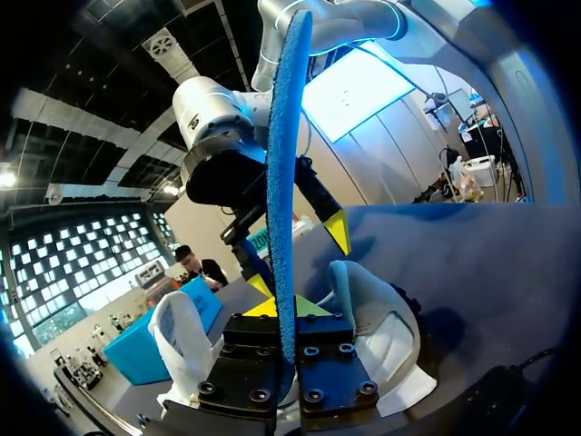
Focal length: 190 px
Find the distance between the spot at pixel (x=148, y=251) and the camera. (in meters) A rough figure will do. Approximately 6.1 metres.
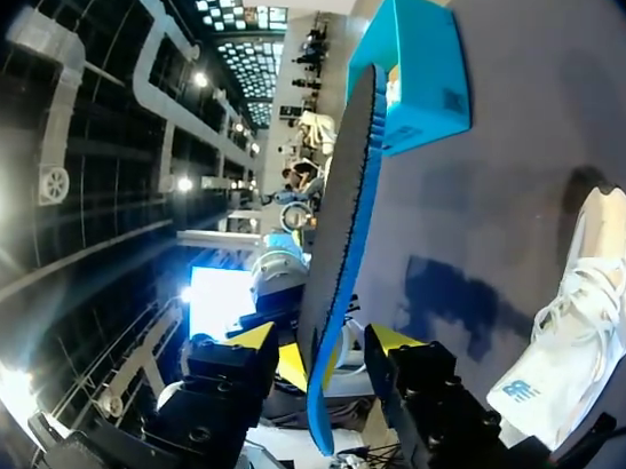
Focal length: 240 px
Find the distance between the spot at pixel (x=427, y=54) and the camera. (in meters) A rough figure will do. Approximately 0.3 metres.
